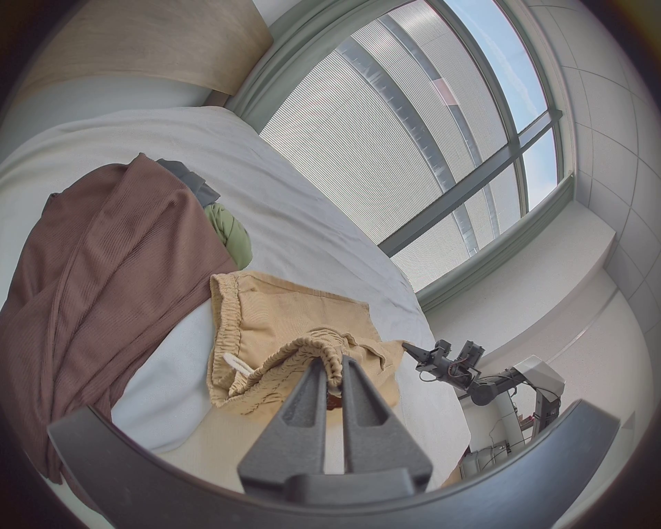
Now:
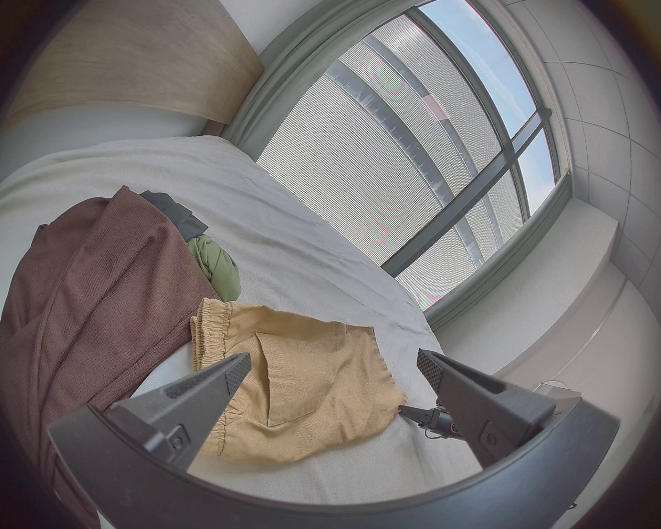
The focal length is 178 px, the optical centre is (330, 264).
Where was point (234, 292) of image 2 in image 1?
[246, 257]
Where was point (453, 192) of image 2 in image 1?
[455, 179]
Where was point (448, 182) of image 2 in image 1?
[450, 167]
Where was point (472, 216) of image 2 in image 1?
[472, 204]
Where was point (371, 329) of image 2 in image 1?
[366, 303]
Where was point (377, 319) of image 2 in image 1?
[372, 294]
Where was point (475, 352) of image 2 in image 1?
[459, 337]
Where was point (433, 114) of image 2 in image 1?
[442, 99]
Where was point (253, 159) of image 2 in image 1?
[257, 131]
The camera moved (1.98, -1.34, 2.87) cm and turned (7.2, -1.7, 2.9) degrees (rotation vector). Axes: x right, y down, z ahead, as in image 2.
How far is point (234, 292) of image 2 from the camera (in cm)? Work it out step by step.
Same point in image 1: (246, 257)
Lens distortion: too large to triangulate
Depth: about 26.2 cm
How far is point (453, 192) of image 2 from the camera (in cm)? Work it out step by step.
Same point in image 1: (455, 179)
Lens distortion: too large to triangulate
Depth: about 126.7 cm
